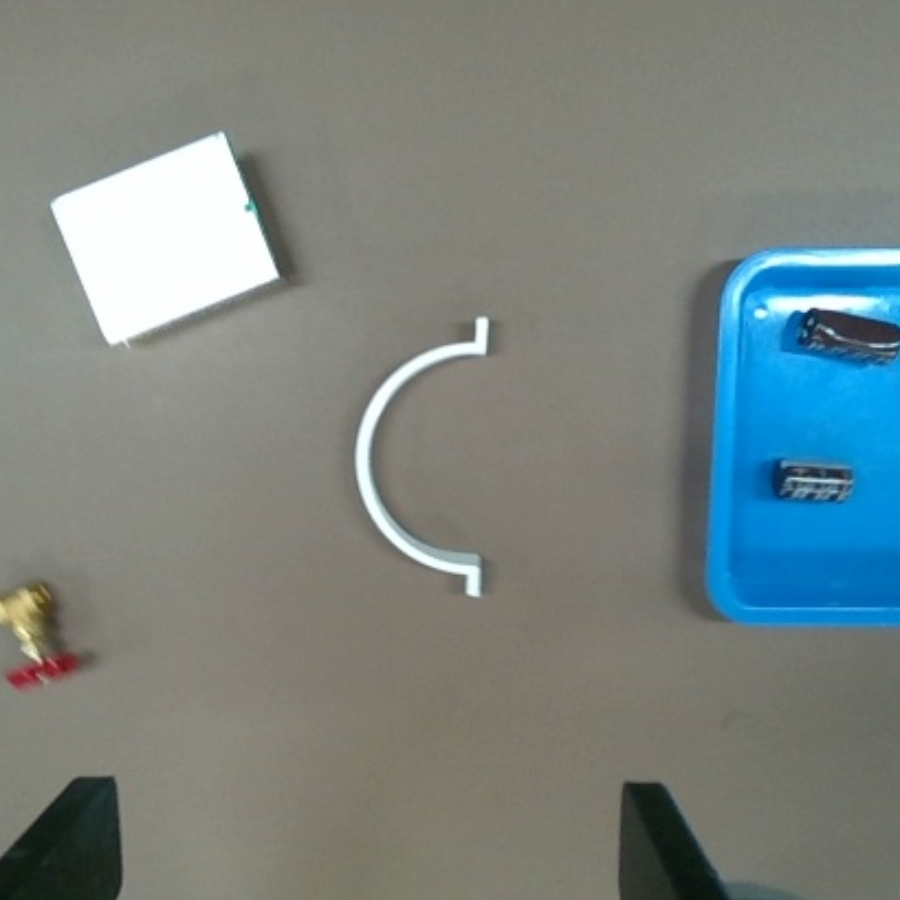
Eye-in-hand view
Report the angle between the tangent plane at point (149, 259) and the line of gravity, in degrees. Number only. 90
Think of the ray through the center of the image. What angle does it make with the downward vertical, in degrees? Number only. 6
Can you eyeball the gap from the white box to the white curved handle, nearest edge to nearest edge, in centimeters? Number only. 10.2
